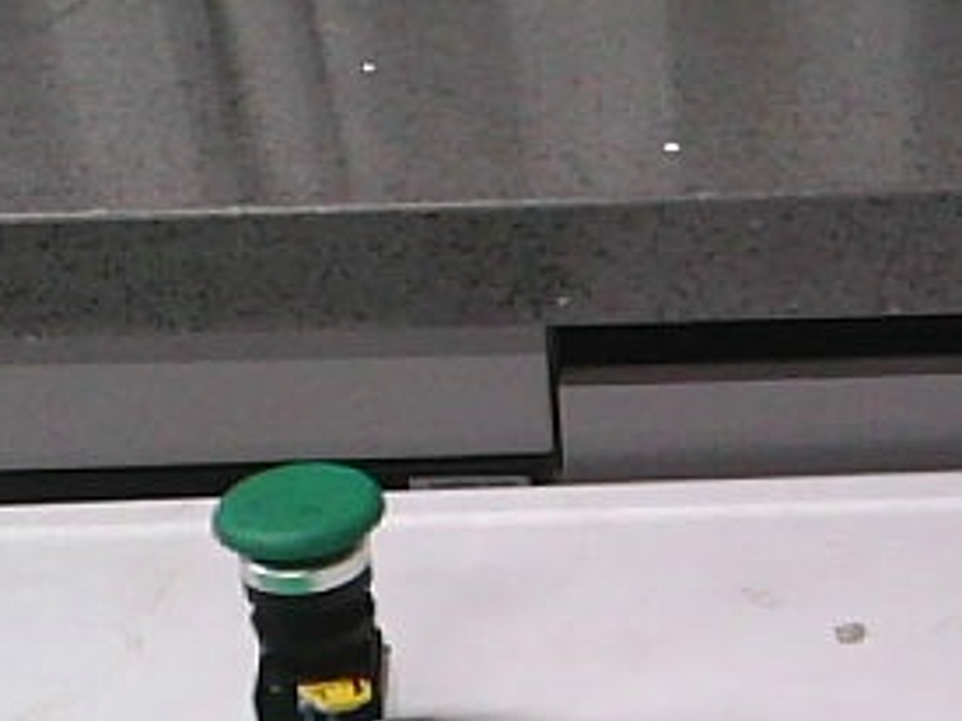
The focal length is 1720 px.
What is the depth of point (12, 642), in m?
0.493
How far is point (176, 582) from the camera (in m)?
0.520
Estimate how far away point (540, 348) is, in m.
0.544
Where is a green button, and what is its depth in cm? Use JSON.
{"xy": [302, 512], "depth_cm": 39.0}
